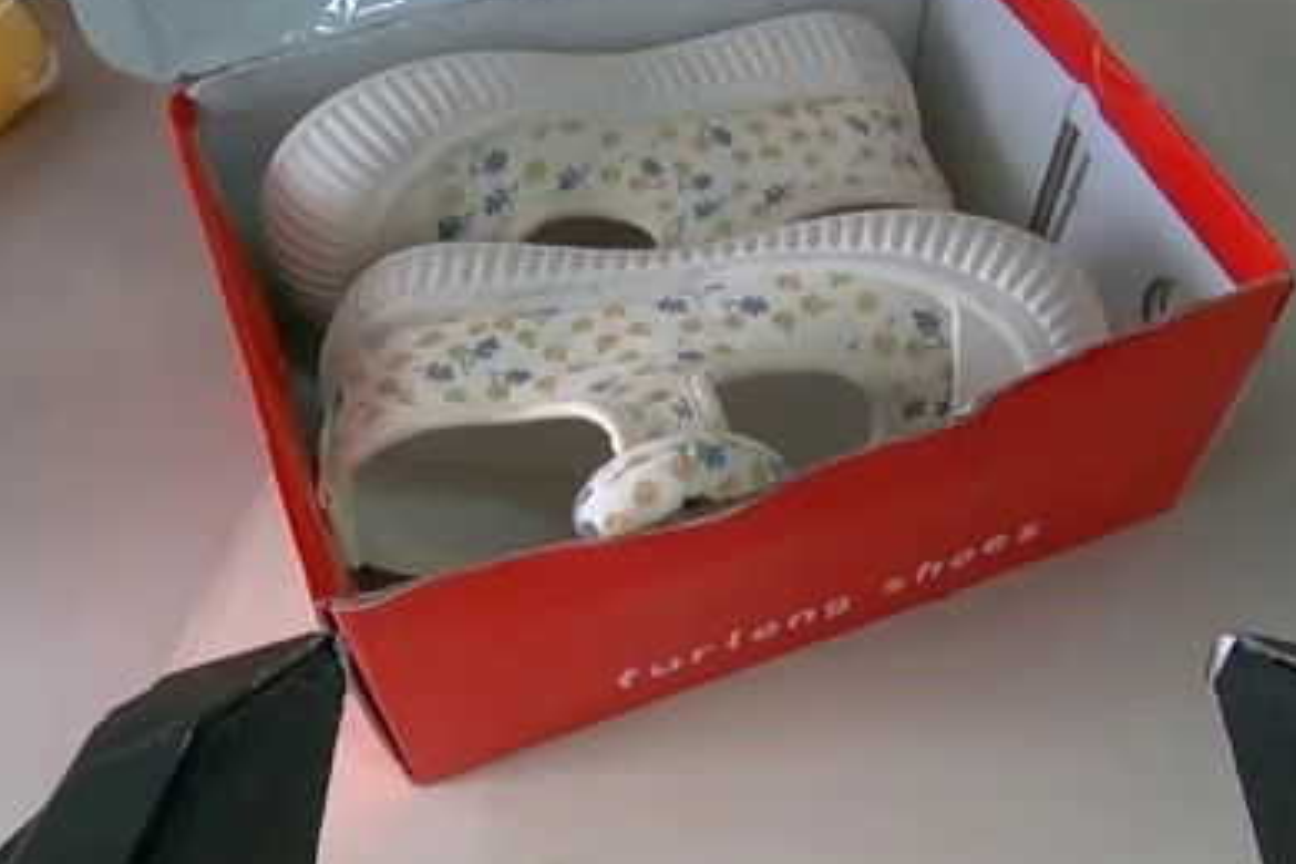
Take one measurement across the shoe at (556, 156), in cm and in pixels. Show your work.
Physical span ~ 14.5 cm
Edge pixels: (263, 208), (911, 94)
Span in pixels = sqrt((911 - 263)**2 + (208 - 94)**2) = 658 px
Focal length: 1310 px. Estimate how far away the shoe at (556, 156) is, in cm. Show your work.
Distance = focal length * physical span / span in pixels = 1310 * 14.5 / 658 = 28.9 cm
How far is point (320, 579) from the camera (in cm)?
21.1
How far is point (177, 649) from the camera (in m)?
0.27
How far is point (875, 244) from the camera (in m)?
0.24
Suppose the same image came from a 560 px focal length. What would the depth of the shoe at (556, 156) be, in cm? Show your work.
Distance = focal length * physical span / span in pixels = 560 * 14.5 / 658 = 12.3 cm
